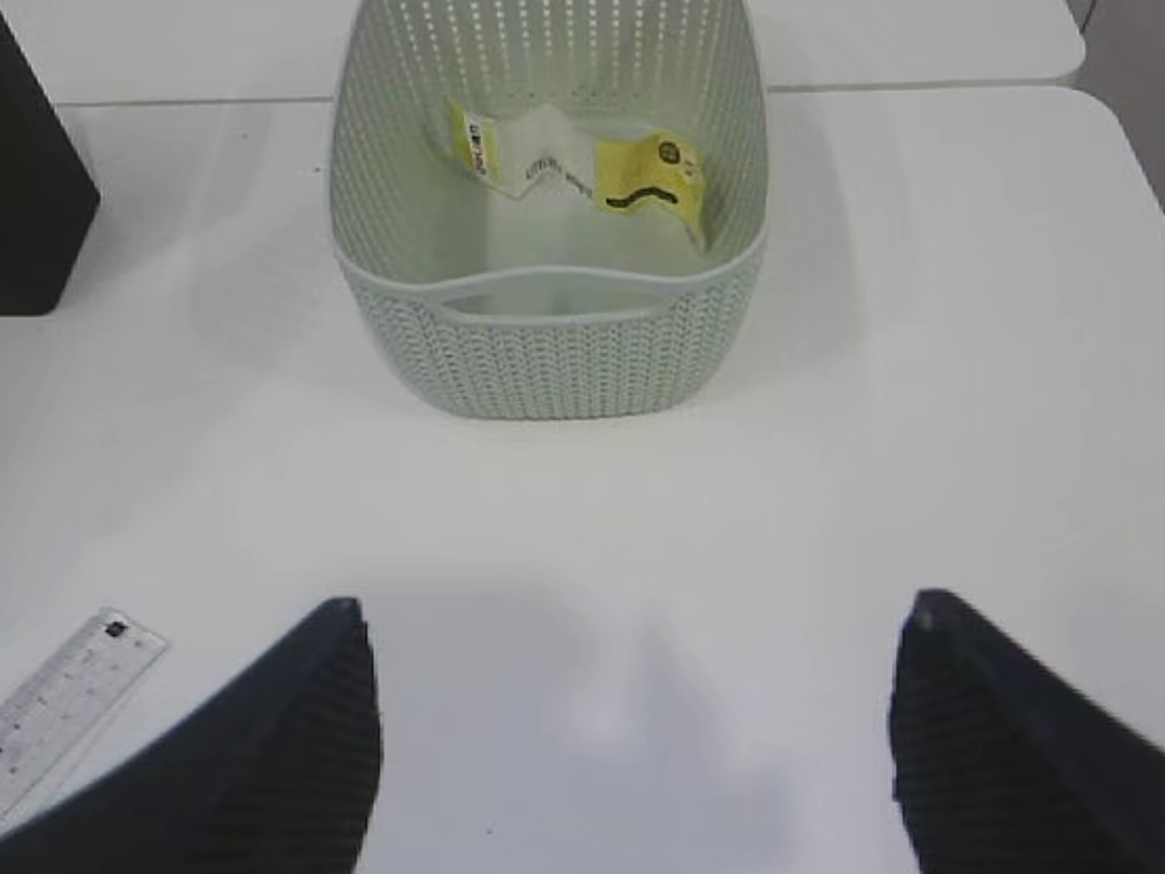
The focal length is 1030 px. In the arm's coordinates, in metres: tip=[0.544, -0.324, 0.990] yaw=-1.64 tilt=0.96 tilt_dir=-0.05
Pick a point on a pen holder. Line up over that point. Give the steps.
Pen holder: pixel (17, 177)
Spot straight below the gripper: (630, 865)
Gap right in the image ≈ -0.239 m
Gap up in the image ≈ 0.250 m
Image right, in the arm's axes = (cos(yaw), sin(yaw)) = (cos(-1.64), sin(-1.64)) = (-0.069, -0.998)
Image up, in the arm's axes = (-sin(yaw), cos(yaw)) = (0.998, -0.069)
Move = gap right * image right + gap up * image up = -0.239 * (-0.069, -0.998) + 0.250 * (0.998, -0.069) = (0.266, 0.221) m
Target = tip + move = (0.544, -0.324) + (0.266, 0.221) = (0.810, -0.103) m
Length of the move = sqrt(0.266^2 + 0.221^2) = 0.346 m
Lined up before moving (within 0.02 m)? 0.346 >= 0.02, so no
